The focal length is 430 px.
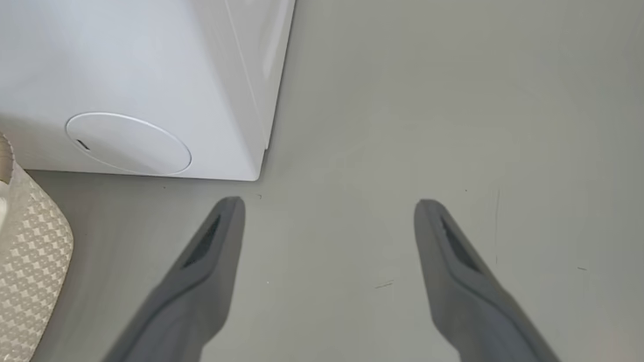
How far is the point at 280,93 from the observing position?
1.606ft

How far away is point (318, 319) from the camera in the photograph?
1.219 feet

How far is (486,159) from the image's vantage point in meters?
0.43

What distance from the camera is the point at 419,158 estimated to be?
0.44m

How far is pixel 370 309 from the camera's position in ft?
1.22

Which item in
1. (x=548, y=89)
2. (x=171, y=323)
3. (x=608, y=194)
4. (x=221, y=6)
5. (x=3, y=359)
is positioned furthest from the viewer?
(x=548, y=89)

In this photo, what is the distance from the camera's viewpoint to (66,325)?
0.39 metres

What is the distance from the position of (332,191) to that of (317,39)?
0.21 m

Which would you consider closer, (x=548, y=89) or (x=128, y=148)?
(x=128, y=148)

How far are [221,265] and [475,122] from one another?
41.9cm

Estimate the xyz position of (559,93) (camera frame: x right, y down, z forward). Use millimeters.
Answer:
(259, -94, 461)

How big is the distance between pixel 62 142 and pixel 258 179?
183 mm

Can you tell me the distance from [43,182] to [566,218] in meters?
0.53

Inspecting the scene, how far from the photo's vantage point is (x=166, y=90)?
0.980ft

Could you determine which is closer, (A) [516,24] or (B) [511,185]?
(B) [511,185]

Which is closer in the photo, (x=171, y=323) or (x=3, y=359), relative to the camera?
(x=171, y=323)

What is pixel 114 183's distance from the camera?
1.480 ft

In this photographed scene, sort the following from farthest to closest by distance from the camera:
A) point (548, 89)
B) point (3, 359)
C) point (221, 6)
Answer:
point (548, 89) > point (3, 359) > point (221, 6)

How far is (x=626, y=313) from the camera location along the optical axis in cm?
35.4

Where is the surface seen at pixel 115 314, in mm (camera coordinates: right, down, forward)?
(-183, 118, 387)

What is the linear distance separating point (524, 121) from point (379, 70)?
6.58 inches

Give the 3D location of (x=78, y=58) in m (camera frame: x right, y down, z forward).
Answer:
(-0.161, -0.081, 0.273)

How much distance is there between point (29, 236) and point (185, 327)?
0.35m
